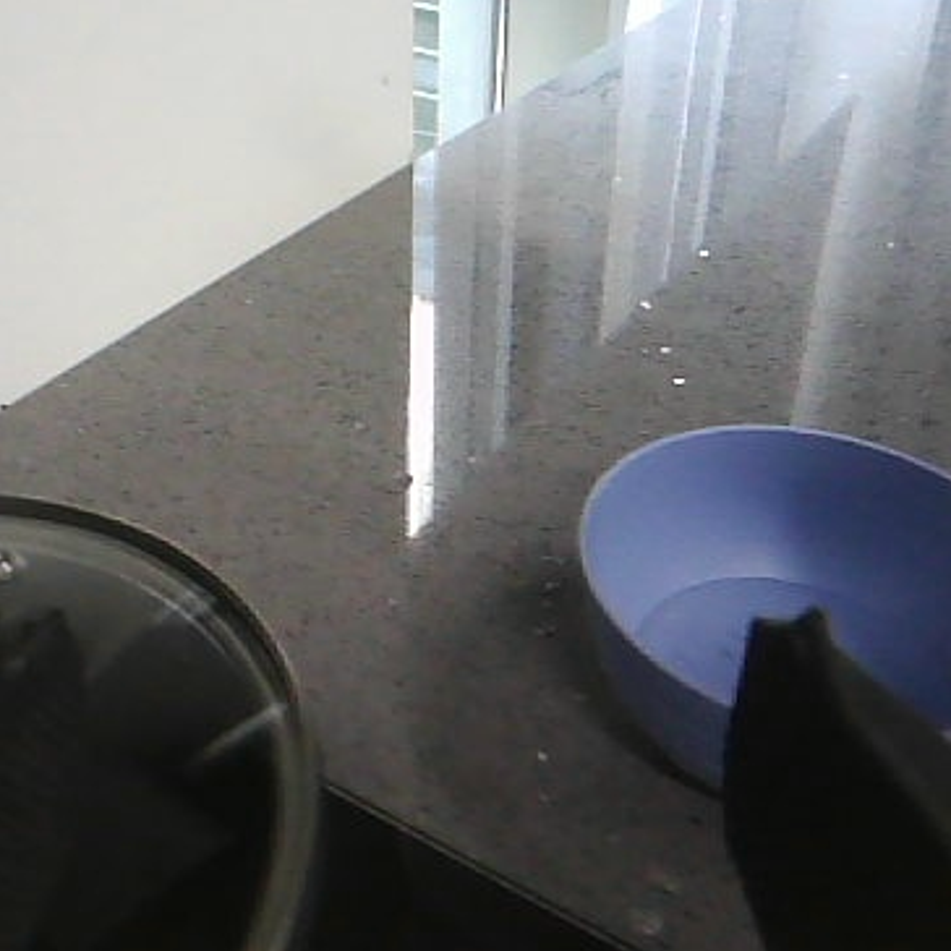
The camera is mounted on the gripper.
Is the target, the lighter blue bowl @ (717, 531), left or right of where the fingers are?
right

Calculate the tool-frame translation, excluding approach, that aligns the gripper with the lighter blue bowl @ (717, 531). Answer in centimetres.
11.6 centimetres right and 16.2 centimetres down

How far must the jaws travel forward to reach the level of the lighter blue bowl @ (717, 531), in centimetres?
32.1 centimetres

